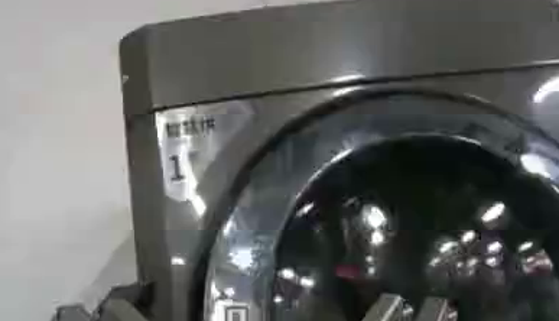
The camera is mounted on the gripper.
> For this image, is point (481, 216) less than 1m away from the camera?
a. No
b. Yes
b
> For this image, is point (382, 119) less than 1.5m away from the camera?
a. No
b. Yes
b
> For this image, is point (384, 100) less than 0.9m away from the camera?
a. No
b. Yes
b
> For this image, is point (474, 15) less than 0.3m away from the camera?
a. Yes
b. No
b
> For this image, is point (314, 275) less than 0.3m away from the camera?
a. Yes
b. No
b
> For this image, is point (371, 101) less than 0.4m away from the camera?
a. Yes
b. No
b
